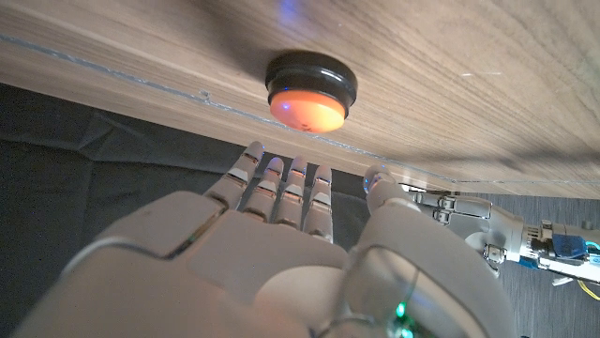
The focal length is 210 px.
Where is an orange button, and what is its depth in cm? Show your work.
Pixel: (307, 111)
Edges: (271, 104), (343, 118)
Size in the image = √((343 - 271)² + (118 - 104)²) = 73 px
True size ≈ 6.3 cm
Distance from the camera = focal length × true size / size in the image = 210 × 6.3 / 73 = 18.1 cm
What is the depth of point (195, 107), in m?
0.330
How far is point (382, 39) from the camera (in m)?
0.138
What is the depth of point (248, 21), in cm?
14.2
